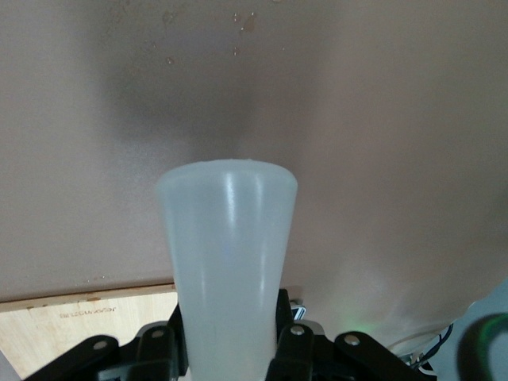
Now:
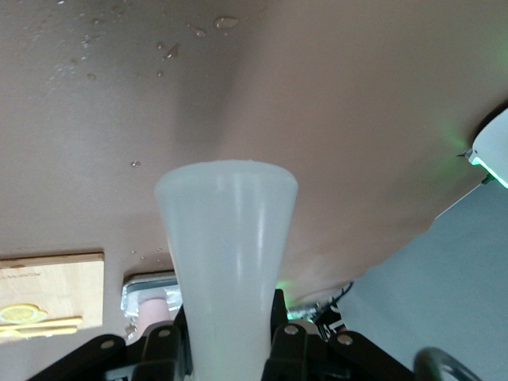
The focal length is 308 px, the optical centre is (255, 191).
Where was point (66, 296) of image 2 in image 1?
hidden
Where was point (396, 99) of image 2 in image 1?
[493, 63]
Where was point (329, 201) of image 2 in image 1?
[420, 208]
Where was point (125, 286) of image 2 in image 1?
hidden
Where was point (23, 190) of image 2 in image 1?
[101, 205]
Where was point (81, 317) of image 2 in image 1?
hidden
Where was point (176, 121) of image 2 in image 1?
[252, 111]
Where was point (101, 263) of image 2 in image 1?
[175, 295]
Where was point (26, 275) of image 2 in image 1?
[101, 310]
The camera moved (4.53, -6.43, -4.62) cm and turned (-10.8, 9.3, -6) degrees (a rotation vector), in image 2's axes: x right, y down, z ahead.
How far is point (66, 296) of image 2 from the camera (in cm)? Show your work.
Match in image 1: hidden, so can't triangulate
Depth ~ 54.8 cm
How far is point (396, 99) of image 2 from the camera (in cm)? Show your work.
Match in image 1: (493, 63)
Lens distortion: small
With the camera's turn undone = (493, 63) rotated by (10.8, -9.3, 6) degrees = (452, 31)
Disparity in y = 31 - 99 = -68 px
Pixels from centre = 31 - 191 = -160 px
Depth = (focal length * move down - pixels from centre * move ahead) / disparity = (308 * (-6.43) - (-160) * (-4.62)) / (-68) = (-1980.44 - 739.2) / (-68) = -2719.64 / (-68) = 40.0 cm
